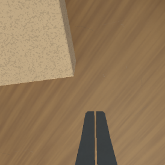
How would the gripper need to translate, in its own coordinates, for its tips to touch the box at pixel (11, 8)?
2.4 in left, 1.6 in up and 2.5 in forward
